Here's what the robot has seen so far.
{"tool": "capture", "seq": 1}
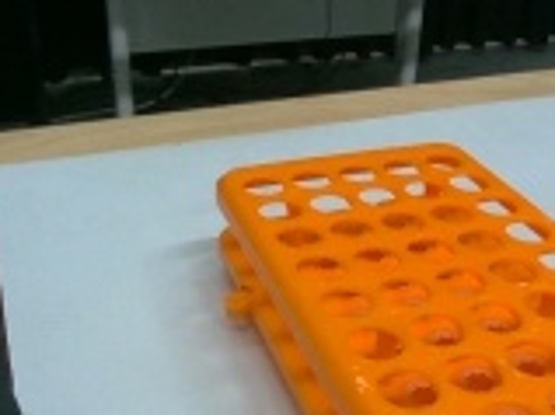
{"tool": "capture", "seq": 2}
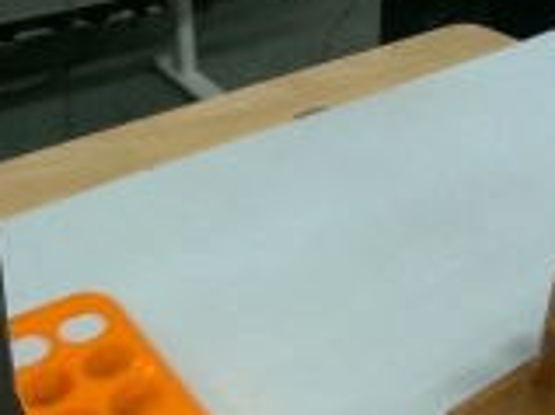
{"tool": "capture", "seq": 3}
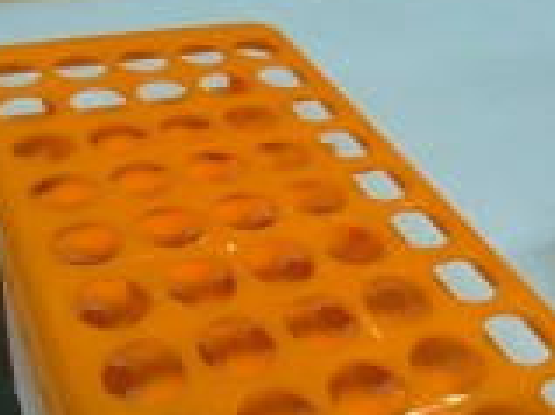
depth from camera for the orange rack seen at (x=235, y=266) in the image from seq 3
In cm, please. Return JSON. {"answer_cm": 19.7}
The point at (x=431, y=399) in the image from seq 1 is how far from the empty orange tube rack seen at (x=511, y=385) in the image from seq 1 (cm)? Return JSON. {"answer_cm": 2.4}
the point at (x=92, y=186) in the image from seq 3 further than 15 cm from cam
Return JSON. {"answer": true}
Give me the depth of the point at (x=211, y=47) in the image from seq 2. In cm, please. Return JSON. {"answer_cm": 223.2}
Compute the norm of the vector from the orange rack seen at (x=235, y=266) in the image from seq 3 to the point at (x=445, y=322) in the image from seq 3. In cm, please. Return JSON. {"answer_cm": 5.5}
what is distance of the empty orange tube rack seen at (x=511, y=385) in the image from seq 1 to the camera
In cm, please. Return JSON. {"answer_cm": 22.2}
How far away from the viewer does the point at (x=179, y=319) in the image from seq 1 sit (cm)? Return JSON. {"answer_cm": 32.6}
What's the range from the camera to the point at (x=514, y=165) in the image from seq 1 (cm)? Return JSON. {"answer_cm": 46.6}
